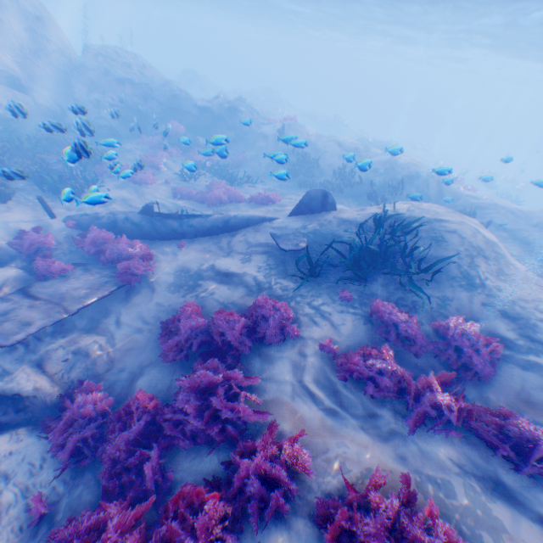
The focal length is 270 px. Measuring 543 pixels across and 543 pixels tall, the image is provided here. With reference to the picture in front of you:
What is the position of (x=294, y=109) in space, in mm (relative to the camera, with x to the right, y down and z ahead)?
(3464, -24125, 40312)

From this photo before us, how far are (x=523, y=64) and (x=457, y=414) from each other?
53.3 m

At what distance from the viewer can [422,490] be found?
12.7 ft

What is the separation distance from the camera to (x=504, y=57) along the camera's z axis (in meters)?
34.9

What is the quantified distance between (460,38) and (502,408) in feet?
138

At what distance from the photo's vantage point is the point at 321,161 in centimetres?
1853

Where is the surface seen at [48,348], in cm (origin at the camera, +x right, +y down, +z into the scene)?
(-528, 182, 644)

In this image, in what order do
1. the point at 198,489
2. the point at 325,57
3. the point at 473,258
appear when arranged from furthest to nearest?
the point at 325,57 → the point at 473,258 → the point at 198,489

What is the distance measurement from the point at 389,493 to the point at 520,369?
408 cm

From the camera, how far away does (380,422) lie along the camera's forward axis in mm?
4754

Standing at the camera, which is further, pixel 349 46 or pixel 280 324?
pixel 349 46

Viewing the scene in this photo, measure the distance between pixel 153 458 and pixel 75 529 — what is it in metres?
1.12

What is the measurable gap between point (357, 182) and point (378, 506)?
1572cm

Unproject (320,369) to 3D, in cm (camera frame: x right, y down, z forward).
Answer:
(100, 200, 554)

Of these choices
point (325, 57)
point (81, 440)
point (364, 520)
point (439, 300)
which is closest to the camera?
point (364, 520)

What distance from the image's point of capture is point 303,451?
404 cm

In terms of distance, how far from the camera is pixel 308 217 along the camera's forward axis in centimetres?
1008

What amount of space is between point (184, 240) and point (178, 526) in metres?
8.40

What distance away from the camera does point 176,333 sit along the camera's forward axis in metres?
6.55

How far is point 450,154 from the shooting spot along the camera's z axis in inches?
1854

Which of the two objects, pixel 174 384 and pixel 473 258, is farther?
pixel 473 258

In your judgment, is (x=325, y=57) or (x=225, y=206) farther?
(x=325, y=57)

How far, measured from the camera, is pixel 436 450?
4.38 m
